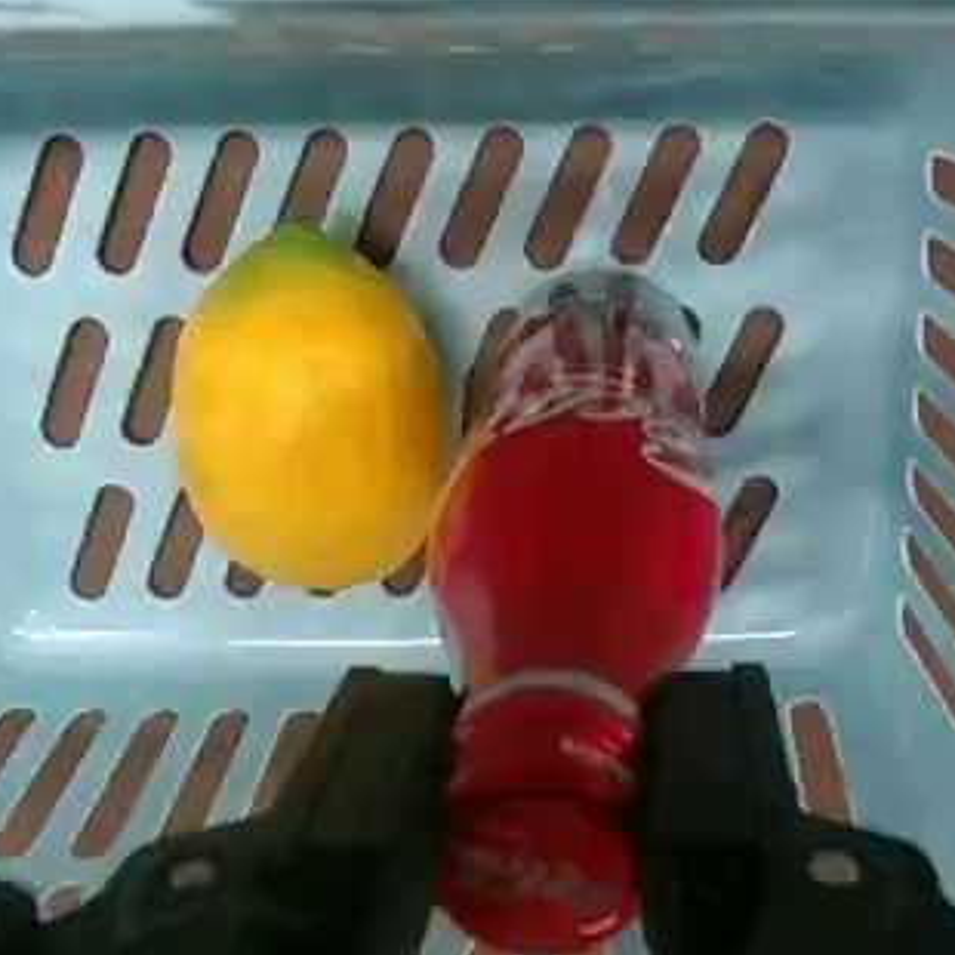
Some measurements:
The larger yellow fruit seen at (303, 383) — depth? Approximately 257 mm.
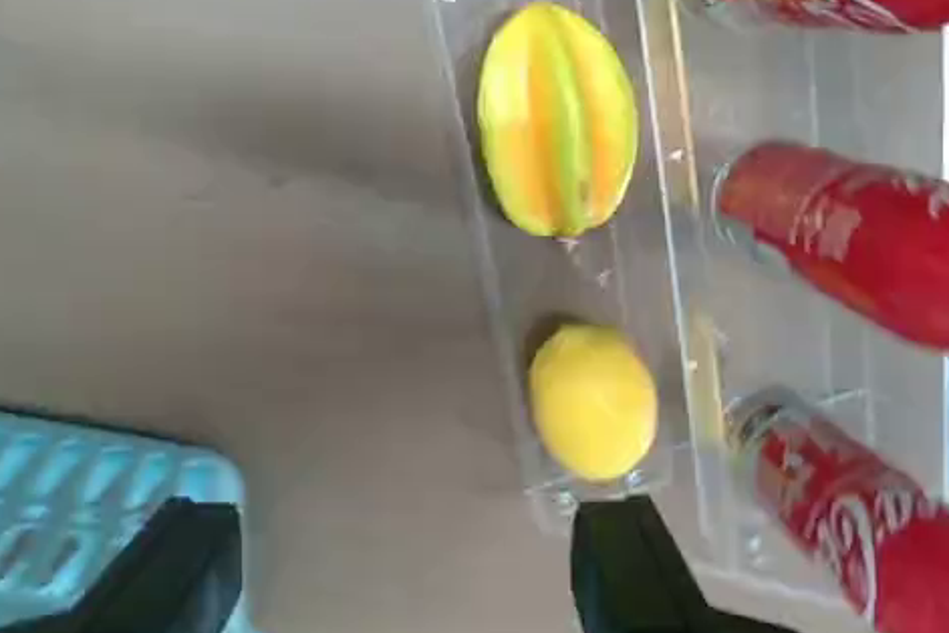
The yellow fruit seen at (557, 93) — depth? Approximately 323 mm.
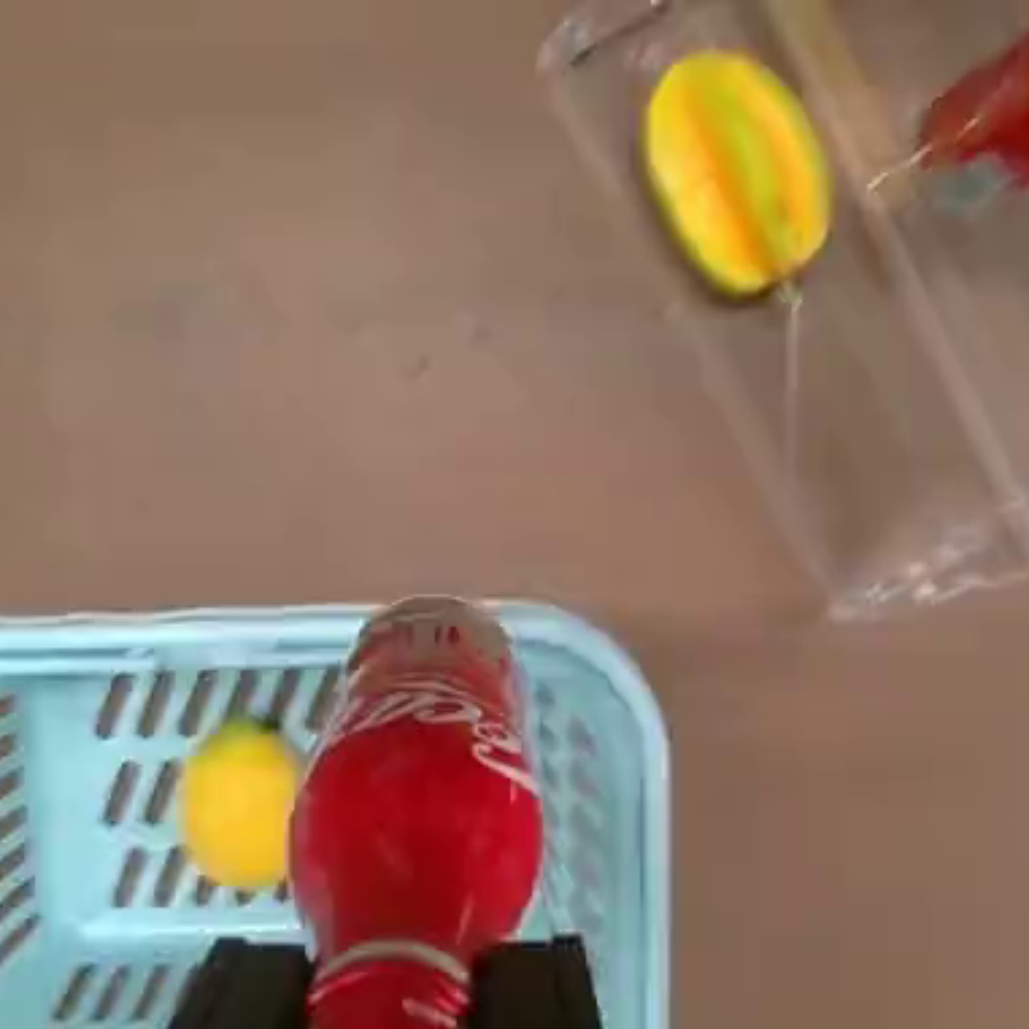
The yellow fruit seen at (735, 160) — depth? Approximately 443 mm.
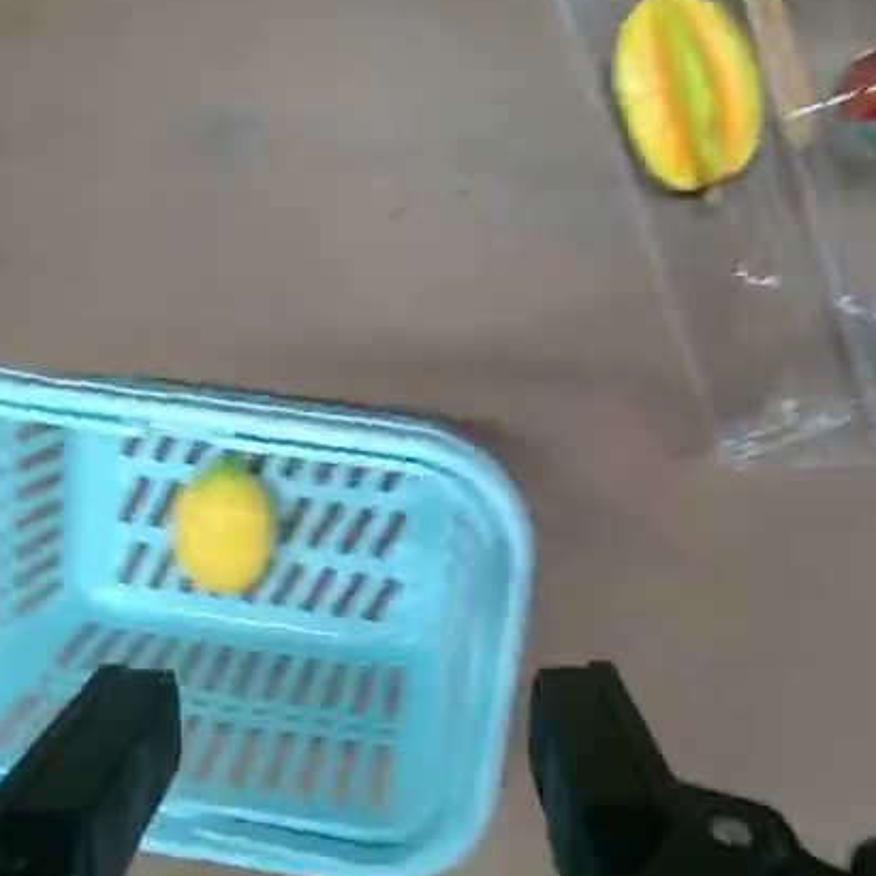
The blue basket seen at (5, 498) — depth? Approximately 484 mm.
